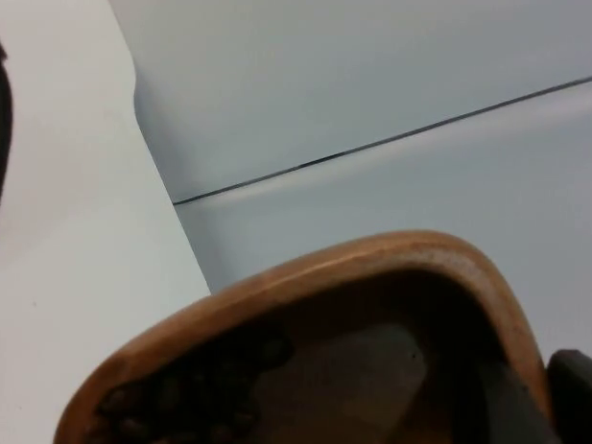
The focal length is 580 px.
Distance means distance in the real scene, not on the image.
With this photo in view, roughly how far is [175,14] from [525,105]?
30.6cm

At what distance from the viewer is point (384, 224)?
0.522 metres

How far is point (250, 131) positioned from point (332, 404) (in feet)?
1.362

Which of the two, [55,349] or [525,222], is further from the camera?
[525,222]

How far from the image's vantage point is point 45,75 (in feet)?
1.501

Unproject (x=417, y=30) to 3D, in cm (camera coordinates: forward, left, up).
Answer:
(47.3, -9.7, 15.3)

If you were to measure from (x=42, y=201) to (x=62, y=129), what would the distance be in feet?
0.215

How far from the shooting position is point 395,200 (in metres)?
0.518

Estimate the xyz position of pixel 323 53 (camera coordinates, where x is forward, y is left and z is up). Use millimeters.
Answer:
(487, -23, 139)

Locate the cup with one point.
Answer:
[376, 277]

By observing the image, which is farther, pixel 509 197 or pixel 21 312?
pixel 509 197

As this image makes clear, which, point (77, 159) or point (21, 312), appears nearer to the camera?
point (21, 312)

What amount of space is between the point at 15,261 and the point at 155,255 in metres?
0.135

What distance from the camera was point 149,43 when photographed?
0.536m

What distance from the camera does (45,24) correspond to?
18.48 inches

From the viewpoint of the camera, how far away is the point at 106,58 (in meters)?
0.520

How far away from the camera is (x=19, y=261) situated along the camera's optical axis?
1.316 feet

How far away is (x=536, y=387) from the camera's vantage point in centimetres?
11.0
